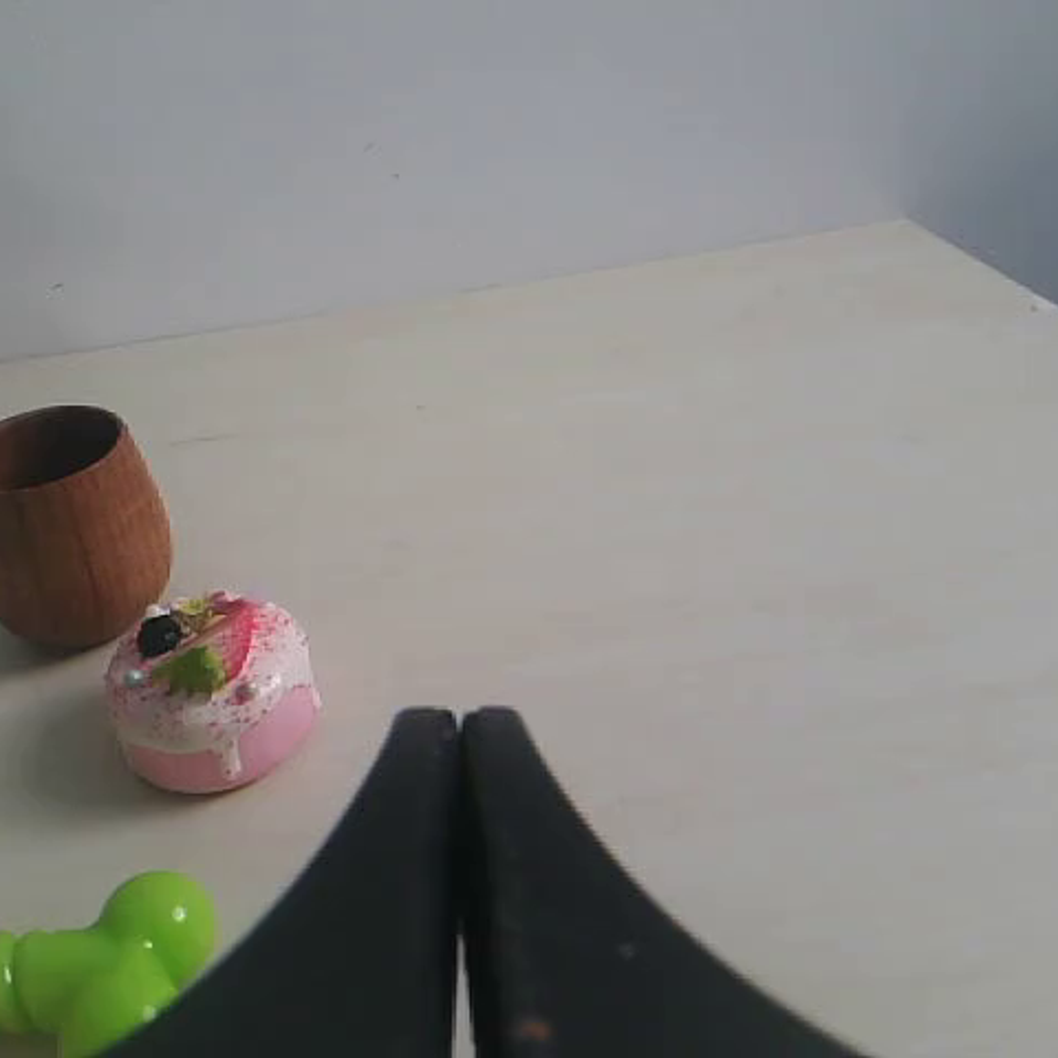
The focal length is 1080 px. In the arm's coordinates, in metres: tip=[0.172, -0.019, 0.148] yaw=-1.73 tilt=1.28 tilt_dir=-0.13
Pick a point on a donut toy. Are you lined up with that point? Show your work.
Donut toy: pixel (212, 691)
Spot straight below the gripper: below the picture
Offset right in the picture ≈ -0.086 m
Offset up in the picture ≈ 0.155 m
Picture right, in the arm's axes = (cos(yaw), sin(yaw)) = (cos(-1.73), sin(-1.73)) = (-0.159, -0.987)
Picture up, in the arm's axes = (-sin(yaw), cos(yaw)) = (0.987, -0.159)
Move = offset right × picture right + offset up × picture up = -0.086 × (-0.159, -0.987) + 0.155 × (0.987, -0.159) = (0.167, 0.060) m
Target = tip + move = (0.172, -0.019) + (0.167, 0.060) = (0.339, 0.041) m
Length of the move = √(0.167² + 0.060²) = 0.177 m
Lined up (within 0.02 m)? 0.177 ≥ 0.02, so no
